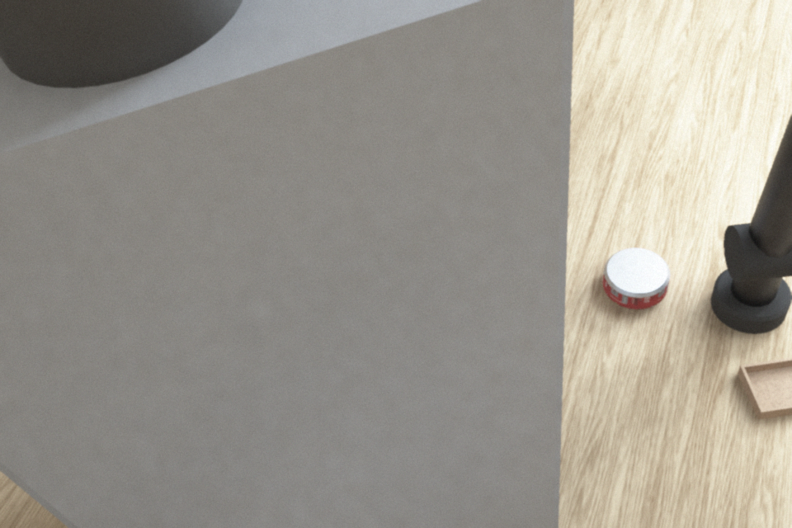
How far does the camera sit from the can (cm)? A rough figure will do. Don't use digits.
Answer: one hundred three centimetres
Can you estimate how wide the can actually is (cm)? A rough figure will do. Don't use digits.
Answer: eight centimetres
